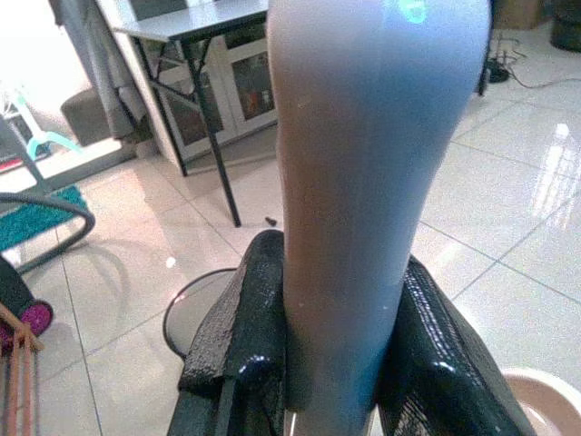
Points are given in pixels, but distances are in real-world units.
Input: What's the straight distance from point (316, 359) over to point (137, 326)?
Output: 44 inches
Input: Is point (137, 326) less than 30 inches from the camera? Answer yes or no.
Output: No
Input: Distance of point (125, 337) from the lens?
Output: 41 inches
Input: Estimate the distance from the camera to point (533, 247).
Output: 41 inches
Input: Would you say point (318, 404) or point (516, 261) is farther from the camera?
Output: Point (516, 261)
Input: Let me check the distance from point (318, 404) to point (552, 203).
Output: 54 inches
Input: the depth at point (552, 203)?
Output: 46 inches
